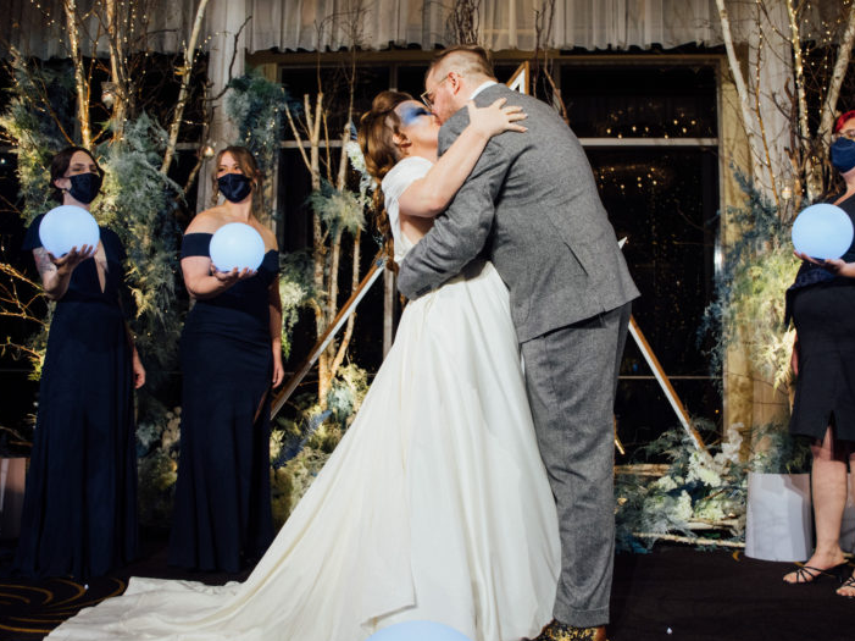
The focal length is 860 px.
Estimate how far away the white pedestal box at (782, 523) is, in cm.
373.0
